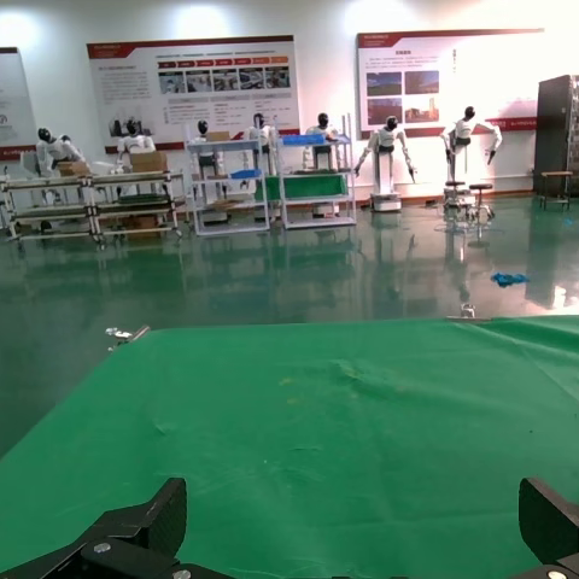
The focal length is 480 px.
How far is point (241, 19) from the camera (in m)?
5.608
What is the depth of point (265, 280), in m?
3.595
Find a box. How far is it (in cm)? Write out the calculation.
Position in the image: (145, 162)
Opposite edges: (130, 161), (167, 161)
Size in pixels = 167 − 130 = 37 px
Actual size ≈ 38.2 cm
Distance = focal length × actual size / size in pixels = 480 × 38.2 / 37 = 495.6 cm
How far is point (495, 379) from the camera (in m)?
0.644
